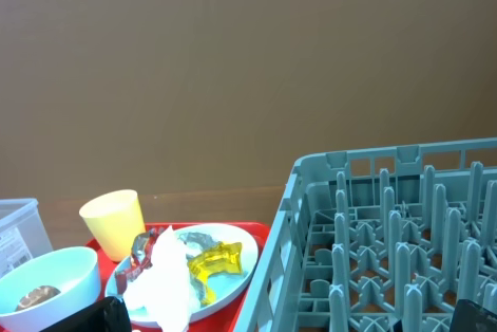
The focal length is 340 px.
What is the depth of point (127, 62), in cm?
60.8
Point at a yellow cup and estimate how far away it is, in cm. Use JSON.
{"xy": [111, 213], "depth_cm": 43.9}
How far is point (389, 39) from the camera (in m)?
0.525
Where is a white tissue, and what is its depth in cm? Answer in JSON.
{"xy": [161, 291], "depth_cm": 34.0}
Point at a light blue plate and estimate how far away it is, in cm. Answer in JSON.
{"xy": [228, 284], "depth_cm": 38.3}
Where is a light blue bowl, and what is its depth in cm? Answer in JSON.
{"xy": [63, 270], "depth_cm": 42.6}
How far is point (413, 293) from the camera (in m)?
0.240
